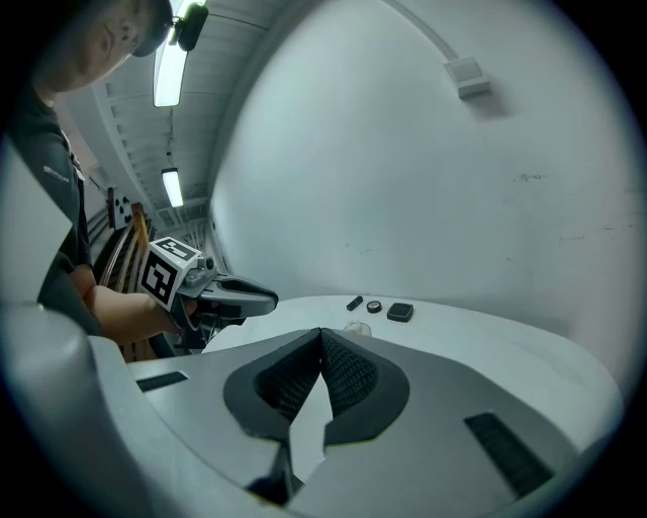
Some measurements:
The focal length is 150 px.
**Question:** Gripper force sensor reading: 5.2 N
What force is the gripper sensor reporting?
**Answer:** 5.2 N

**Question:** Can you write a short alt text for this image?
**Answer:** A wide-angle view past a gripper's jaws shows a white table with small dark objects and a person holding a device with printed markers.

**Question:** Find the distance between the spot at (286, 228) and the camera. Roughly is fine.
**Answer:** 85cm

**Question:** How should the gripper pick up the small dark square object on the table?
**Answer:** Grip it gently by opposite sides

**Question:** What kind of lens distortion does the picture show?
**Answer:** Fisheye, with dark rounded corners

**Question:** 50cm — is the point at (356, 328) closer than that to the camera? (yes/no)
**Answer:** yes

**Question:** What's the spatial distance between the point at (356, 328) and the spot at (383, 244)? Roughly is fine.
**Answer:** 29cm

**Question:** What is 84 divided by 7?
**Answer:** 12

